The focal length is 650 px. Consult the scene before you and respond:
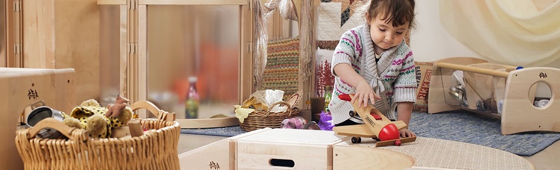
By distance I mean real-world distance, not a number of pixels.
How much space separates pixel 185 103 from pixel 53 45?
0.77 meters

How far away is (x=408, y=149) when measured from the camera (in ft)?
5.78

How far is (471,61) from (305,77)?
131 cm

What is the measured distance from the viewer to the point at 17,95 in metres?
1.29

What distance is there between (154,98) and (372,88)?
189 centimetres

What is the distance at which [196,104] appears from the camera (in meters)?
3.66

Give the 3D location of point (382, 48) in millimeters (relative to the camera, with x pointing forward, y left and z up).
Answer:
(2068, -325, 115)

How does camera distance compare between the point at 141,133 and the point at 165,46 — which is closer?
the point at 141,133

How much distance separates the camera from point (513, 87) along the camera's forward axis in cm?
359

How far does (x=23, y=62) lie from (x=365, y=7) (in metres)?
2.16

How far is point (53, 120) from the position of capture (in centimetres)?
108

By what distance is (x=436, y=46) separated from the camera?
16.1 ft

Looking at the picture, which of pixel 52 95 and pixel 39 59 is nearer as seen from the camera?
pixel 52 95

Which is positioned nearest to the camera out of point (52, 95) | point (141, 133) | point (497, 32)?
point (141, 133)

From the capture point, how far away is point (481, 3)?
4410 millimetres

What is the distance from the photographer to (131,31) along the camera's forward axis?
360 cm

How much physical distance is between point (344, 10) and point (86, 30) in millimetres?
1898

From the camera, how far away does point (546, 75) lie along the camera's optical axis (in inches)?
142

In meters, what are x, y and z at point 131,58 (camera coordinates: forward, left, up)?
(3.63, 0.83, 0.15)

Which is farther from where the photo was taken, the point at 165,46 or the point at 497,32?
the point at 497,32

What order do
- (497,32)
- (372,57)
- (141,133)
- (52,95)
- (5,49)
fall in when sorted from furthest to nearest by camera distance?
(497,32) > (5,49) > (372,57) > (52,95) > (141,133)

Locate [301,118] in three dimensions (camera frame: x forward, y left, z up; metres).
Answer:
(3.56, -0.12, -0.19)

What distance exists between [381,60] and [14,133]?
1.16 m
